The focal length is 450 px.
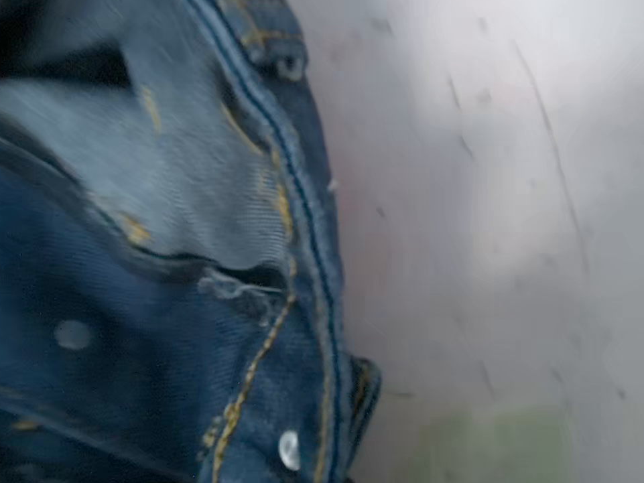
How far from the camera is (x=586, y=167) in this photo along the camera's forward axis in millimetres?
97

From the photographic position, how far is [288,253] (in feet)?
0.295

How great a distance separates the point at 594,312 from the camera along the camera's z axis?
9.4 cm

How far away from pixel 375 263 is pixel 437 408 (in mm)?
34

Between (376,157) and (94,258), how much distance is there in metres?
0.071

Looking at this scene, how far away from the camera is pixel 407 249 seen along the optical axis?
11.0cm

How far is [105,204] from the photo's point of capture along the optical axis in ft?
0.338

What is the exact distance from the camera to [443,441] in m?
0.103

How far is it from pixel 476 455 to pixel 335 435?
3.9cm

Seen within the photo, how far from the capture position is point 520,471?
0.317 ft

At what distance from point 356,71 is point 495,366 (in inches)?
2.95

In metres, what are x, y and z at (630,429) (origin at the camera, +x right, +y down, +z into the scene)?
(0.061, 0.034, 0.090)

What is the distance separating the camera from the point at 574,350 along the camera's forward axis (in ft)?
0.311

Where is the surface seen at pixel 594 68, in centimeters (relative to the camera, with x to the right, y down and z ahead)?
(5.8, -3.4, 9.8)

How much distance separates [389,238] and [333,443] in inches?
1.91

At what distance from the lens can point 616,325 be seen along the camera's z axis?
0.303 ft

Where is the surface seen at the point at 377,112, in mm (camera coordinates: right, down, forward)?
(14, -30, 115)
